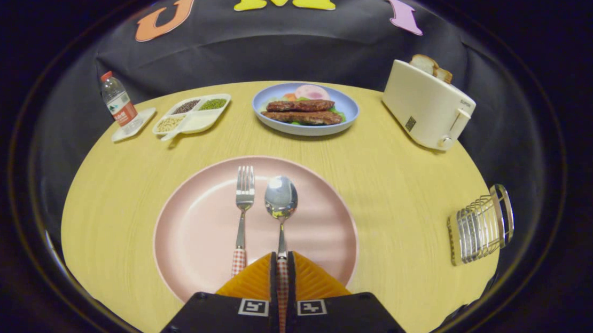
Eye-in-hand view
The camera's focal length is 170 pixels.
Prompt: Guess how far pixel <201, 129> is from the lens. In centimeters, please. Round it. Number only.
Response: 26

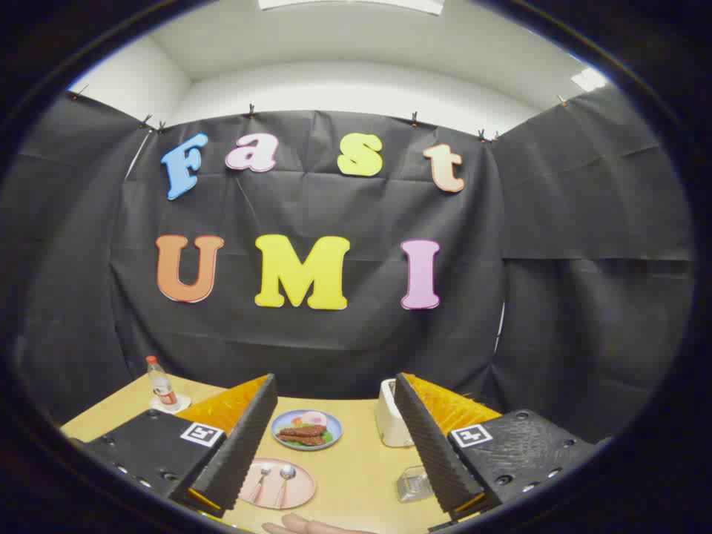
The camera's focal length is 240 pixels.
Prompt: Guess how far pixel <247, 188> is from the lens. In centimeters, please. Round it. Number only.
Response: 85

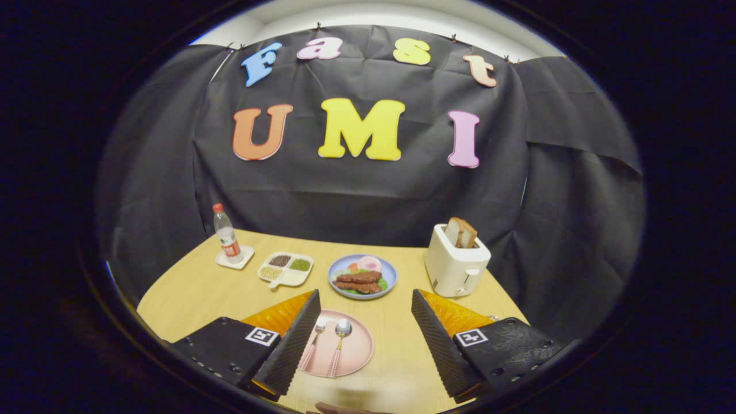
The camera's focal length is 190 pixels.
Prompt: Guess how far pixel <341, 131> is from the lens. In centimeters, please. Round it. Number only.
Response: 70

